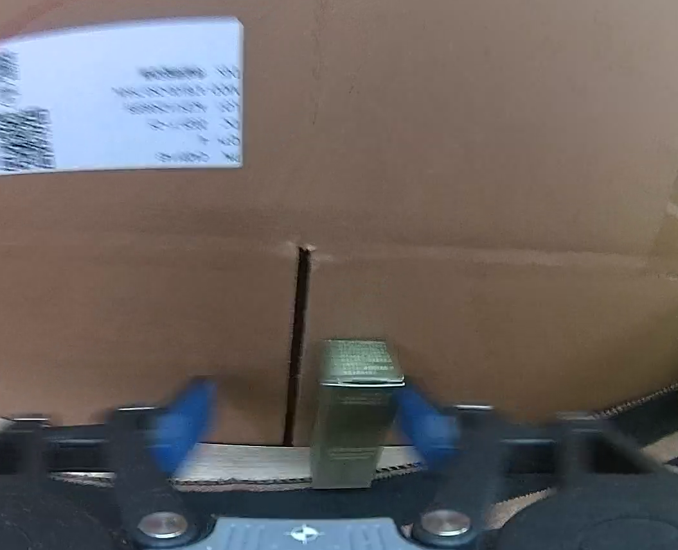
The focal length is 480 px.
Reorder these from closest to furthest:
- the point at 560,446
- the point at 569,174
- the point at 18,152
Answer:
the point at 560,446 → the point at 18,152 → the point at 569,174

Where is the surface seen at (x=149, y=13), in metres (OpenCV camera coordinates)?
(-0.045, -0.064, 0.098)

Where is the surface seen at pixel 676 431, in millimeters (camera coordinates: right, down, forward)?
(195, 89, 213)

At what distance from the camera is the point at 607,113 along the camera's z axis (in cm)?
12.8

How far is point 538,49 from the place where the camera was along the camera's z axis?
0.12 m

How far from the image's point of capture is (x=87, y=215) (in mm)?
123

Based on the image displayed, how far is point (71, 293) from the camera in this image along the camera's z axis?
0.13 m

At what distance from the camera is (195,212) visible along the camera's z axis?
0.418 feet

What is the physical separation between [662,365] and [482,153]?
0.547ft

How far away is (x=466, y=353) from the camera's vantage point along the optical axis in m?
0.17

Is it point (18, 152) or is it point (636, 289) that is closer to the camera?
point (18, 152)

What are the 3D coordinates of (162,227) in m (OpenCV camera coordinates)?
(-0.050, -0.013, 0.128)

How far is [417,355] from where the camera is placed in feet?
0.55

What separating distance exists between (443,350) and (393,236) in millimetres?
52

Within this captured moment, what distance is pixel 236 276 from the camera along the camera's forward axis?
140 millimetres

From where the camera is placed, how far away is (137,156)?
0.382 feet

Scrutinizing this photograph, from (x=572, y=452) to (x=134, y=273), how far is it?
0.408 feet

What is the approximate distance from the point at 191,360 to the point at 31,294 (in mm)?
59

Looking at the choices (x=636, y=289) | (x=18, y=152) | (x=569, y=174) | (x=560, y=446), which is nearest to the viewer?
(x=560, y=446)

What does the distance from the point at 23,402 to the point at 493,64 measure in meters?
0.20

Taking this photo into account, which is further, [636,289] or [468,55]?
[636,289]

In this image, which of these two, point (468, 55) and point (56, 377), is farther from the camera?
point (56, 377)

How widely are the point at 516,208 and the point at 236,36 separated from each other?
9.6 cm
